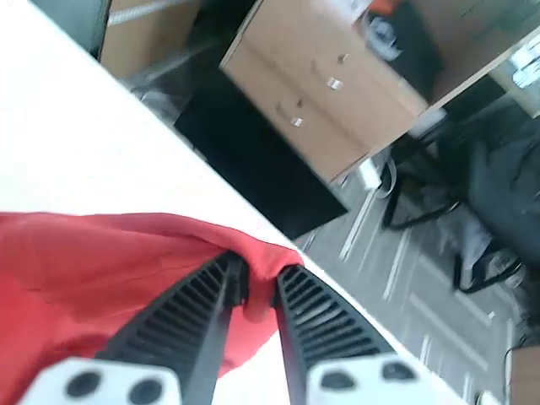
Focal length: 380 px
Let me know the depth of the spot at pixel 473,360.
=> 1.51 m
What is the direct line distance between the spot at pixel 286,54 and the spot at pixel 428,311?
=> 1.11 m
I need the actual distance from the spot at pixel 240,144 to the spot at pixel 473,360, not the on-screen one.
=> 1.26 m
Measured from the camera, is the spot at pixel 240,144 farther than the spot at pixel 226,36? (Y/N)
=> N
